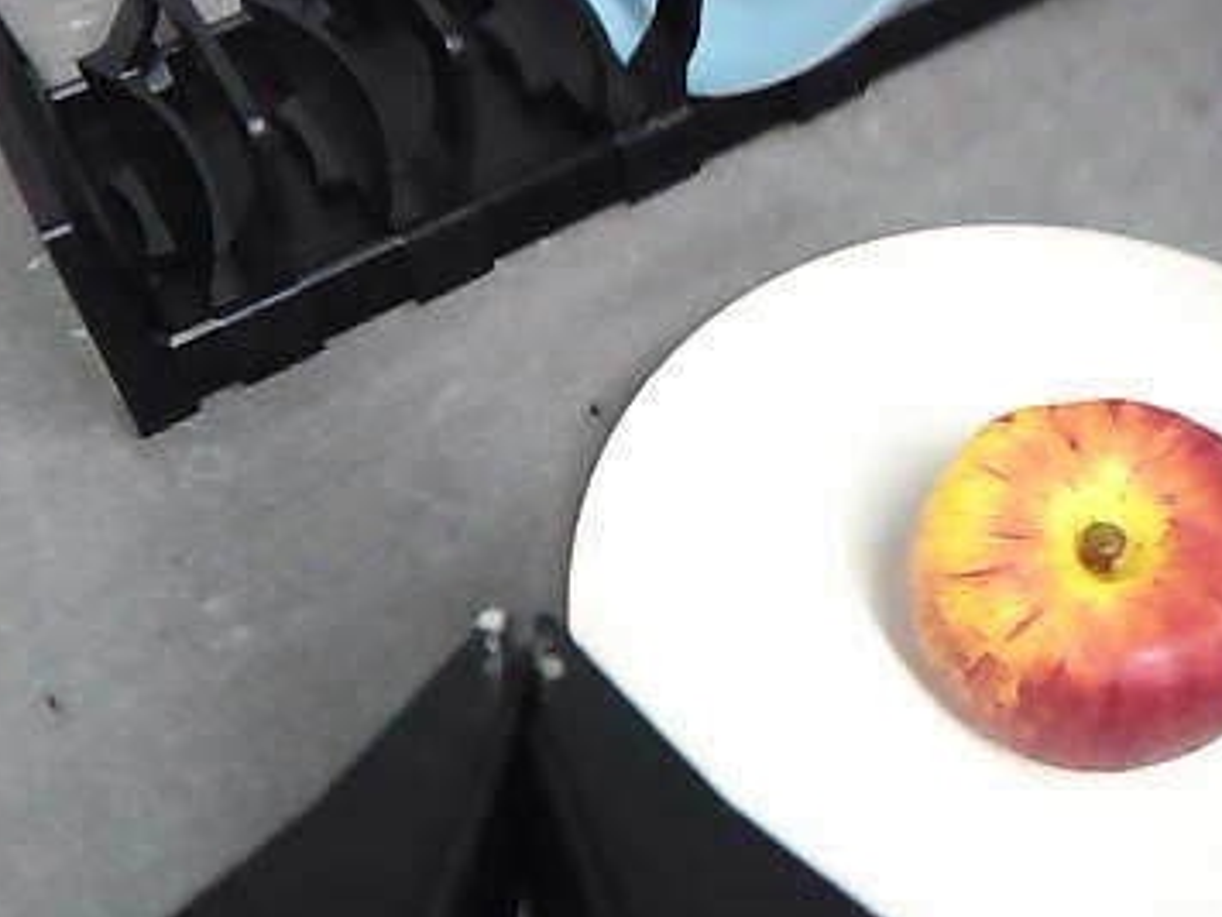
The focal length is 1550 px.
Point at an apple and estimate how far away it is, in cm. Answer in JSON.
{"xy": [1107, 571], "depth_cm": 29.0}
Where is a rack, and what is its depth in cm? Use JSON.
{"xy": [406, 145], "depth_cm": 42.4}
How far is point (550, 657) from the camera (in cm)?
12.0
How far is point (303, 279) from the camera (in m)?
0.402
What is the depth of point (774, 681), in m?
0.342
